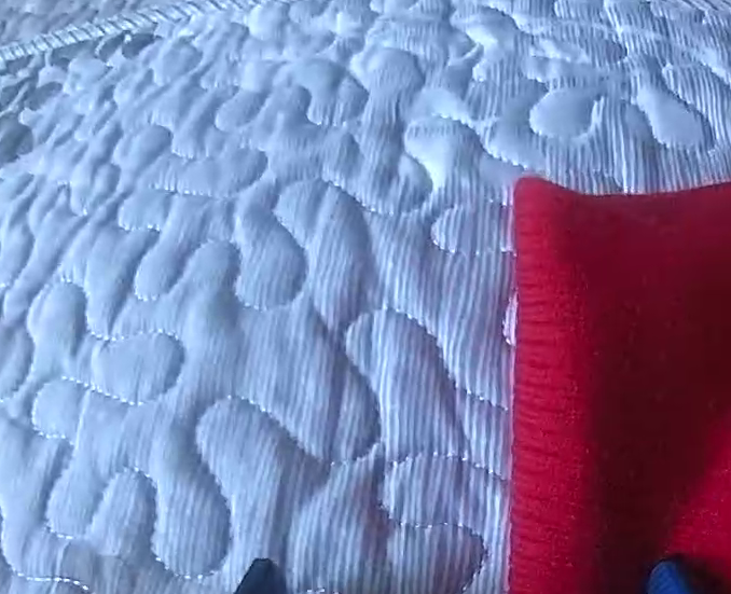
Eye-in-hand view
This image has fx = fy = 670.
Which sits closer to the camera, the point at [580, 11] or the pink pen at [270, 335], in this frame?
Pink pen not visible.
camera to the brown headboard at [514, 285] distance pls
No brown headboard in this image.
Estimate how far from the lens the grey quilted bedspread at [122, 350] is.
16.5 cm.
